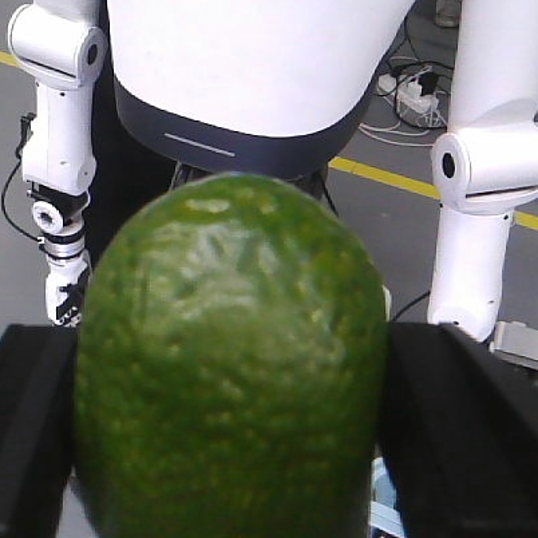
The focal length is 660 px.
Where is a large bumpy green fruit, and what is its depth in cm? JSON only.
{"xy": [233, 364], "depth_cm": 9.1}
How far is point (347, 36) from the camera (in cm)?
55.8
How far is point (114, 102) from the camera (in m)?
0.895
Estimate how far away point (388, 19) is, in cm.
58.0
